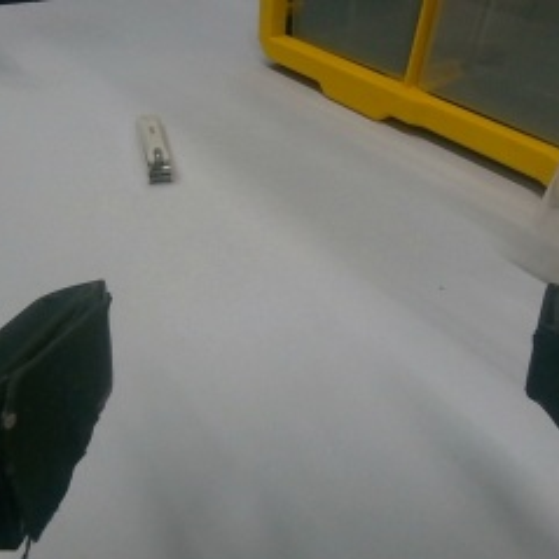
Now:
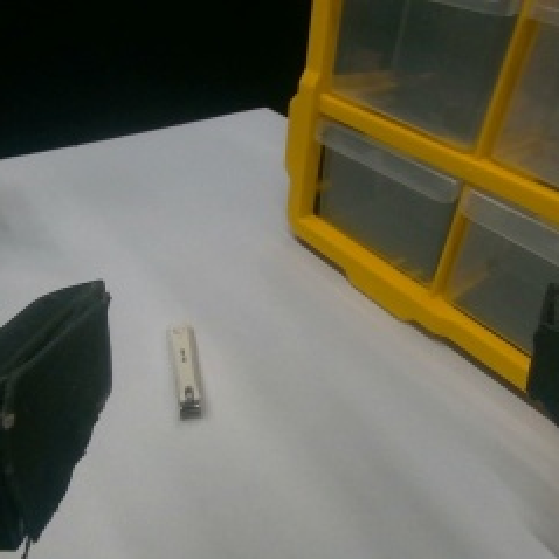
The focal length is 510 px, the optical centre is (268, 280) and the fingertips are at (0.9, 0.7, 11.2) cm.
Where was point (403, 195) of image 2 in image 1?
out of view
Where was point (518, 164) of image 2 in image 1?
out of view
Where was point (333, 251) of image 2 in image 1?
[305, 63]
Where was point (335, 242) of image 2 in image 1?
[307, 53]
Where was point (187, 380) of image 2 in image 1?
[156, 144]
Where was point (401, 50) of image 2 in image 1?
out of view
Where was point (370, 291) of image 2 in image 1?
[345, 97]
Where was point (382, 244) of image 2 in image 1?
[355, 50]
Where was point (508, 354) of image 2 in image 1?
[487, 126]
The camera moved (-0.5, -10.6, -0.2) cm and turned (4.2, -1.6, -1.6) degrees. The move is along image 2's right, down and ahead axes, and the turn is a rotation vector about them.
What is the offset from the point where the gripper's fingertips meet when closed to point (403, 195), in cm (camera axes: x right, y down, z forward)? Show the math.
Same point in image 1: out of view, so can't triangulate
Depth ≈ 32.4 cm
Right of the camera = (x − centre x) × depth / focal length = (403 − 268) × 32.4 / 510 = 8.6 cm
Down from the camera = (y − centre y) × depth / focal length = (195 − 280) × 32.4 / 510 = -5.4 cm
From the fingertips = (right, down, depth) − fingertips = (8.6, -5.4, 32.4) − (0.9, 0.7, 11.2) = (7.7, -6.1, 21.2) cm
Between the fingers? no
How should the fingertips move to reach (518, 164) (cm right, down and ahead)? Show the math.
Same point in image 1: out of view, so can't triangulate
Depth ≈ 25.8 cm
Right of the camera = (x − centre x) × depth / focal length = (518 − 268) × 25.8 / 510 = 12.6 cm
Down from the camera = (y − centre y) × depth / focal length = (164 − 280) × 25.8 / 510 = -5.9 cm
From the fingertips = (right, down, depth) − fingertips = (12.6, -5.9, 25.8) − (0.9, 0.7, 11.2) = (11.7, -6.6, 14.6) cm
Between the fingers? no
